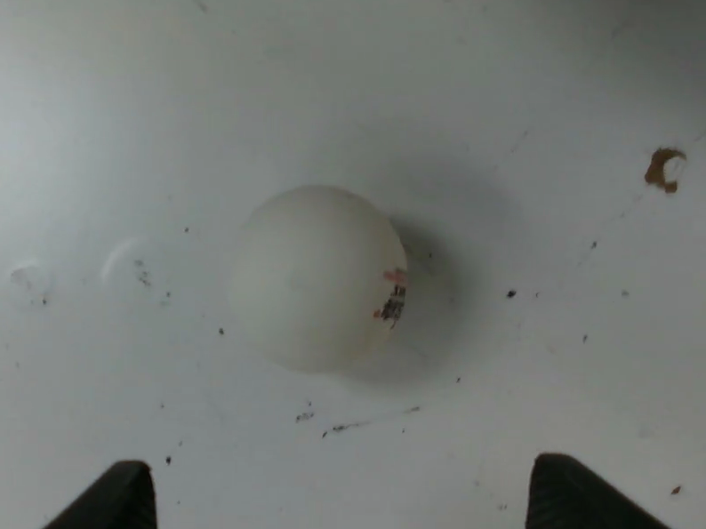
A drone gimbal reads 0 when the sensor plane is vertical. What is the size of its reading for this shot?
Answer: 86 deg
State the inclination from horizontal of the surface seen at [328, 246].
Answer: 19 deg
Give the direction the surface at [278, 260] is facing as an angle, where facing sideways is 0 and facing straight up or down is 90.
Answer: 60 deg
